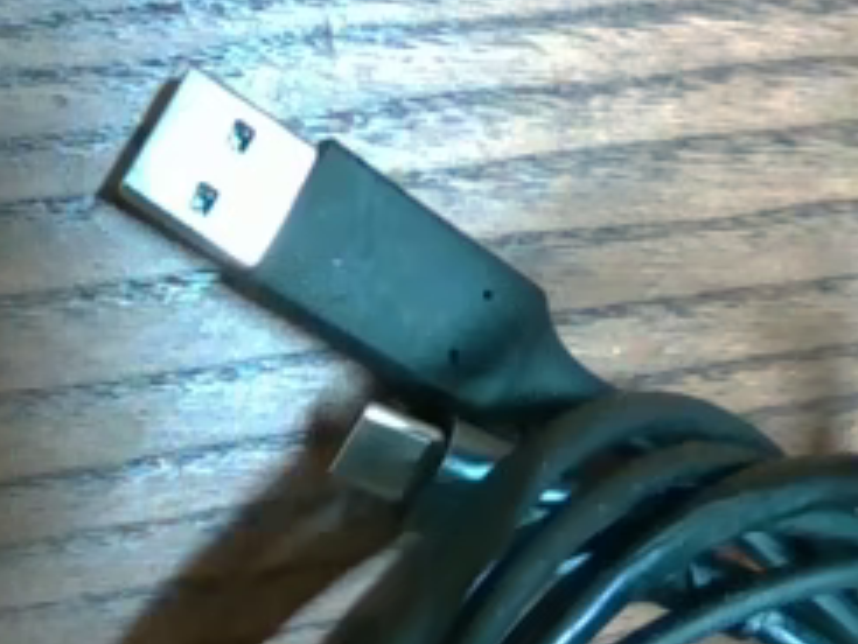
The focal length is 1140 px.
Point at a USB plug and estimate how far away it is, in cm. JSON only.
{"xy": [334, 246], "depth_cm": 9.9}
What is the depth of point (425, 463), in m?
0.104
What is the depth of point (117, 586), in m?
0.099
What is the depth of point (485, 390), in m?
0.105
